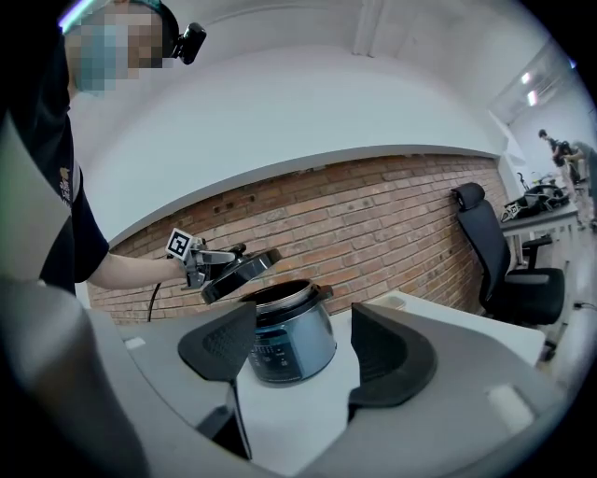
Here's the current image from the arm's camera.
Please determine how far apart the spot at (x=410, y=156) and the spot at (x=390, y=160) are.
[A] 4 in [B] 8 in

B

What's the camera depth reading for the spot at (x=204, y=159)?
[A] 33 in [B] 21 in [C] 52 in [D] 13 in

B

In terms of distance to the camera, which is greater: the spot at (x=408, y=252) or the spot at (x=327, y=360)?
[A] the spot at (x=408, y=252) [B] the spot at (x=327, y=360)

A

Does the spot at (x=390, y=160) lie farther from the camera than the spot at (x=376, y=301)?
[A] Yes [B] No

A

How far off is the spot at (x=205, y=133) from the spot at (x=408, y=252)?
[A] 10 in [B] 5 in [C] 22 in [D] 48 in

D

Let me know the depth of the spot at (x=410, y=156).
[A] 28 in [B] 49 in [C] 87 in [D] 16 in

A

What's the distance to the spot at (x=205, y=133) from the camera position?
[A] 32 in [B] 22 in

B

